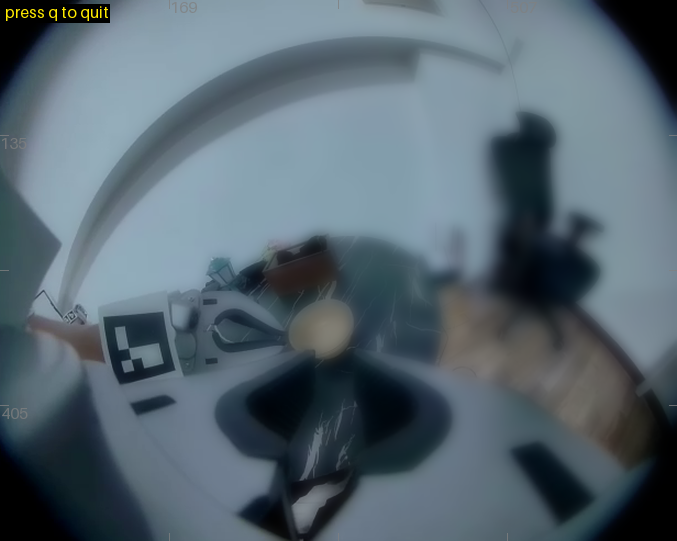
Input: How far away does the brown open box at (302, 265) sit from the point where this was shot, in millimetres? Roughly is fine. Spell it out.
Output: four hundred twenty-three millimetres
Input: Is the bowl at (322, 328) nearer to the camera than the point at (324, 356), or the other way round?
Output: the point at (324, 356)
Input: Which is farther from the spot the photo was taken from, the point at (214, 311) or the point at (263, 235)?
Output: the point at (263, 235)
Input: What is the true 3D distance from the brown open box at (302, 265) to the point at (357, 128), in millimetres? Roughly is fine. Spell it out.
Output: six hundred thirty-one millimetres
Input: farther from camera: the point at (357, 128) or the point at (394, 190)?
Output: the point at (394, 190)
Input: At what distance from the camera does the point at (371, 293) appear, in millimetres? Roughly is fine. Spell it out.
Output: three hundred seventy-six millimetres
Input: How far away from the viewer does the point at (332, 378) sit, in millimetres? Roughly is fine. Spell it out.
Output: two hundred forty-one millimetres
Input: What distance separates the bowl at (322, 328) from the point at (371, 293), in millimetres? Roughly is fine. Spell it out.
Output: one hundred thirty-nine millimetres
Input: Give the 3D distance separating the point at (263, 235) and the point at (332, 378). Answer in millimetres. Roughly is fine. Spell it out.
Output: six hundred eighty millimetres
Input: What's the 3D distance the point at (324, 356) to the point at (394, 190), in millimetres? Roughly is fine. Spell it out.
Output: seven hundred seventy-three millimetres
